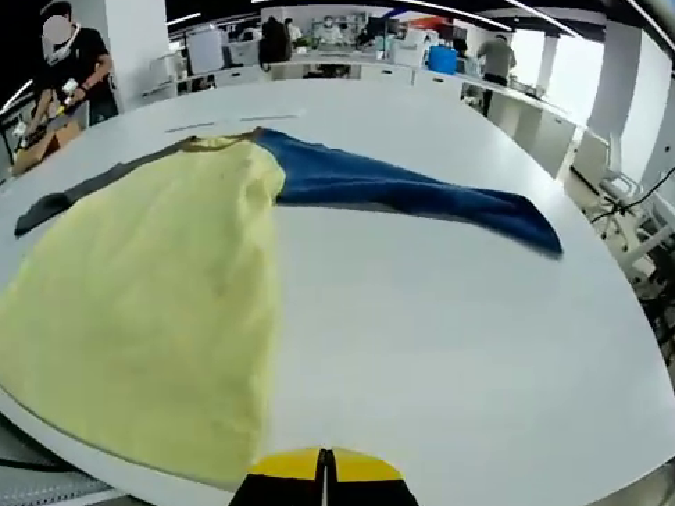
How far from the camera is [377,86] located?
83.5cm

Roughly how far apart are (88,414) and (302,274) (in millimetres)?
169

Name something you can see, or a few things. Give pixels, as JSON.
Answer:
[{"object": "person", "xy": [65, 53]}, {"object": "grey sleeve", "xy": [72, 196]}]

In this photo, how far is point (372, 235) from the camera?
0.756 feet

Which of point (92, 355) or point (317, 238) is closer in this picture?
point (92, 355)

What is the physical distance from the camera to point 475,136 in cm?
49.2

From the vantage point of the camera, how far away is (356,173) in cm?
31.1

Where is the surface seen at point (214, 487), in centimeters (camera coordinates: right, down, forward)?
(-5.5, 10.2, 9.1)

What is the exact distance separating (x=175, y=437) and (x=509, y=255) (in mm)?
272

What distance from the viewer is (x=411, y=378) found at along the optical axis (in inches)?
5.51

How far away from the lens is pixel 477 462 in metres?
0.104

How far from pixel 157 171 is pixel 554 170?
3.192 m

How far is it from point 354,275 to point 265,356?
0.082m

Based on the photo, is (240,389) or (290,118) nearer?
(240,389)

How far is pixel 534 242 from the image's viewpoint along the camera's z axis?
0.242 m

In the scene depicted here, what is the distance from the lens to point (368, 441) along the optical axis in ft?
0.375

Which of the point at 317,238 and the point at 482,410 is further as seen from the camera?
the point at 317,238

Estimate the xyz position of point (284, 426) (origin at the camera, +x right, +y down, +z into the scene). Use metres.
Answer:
(-0.025, 0.080, 0.118)
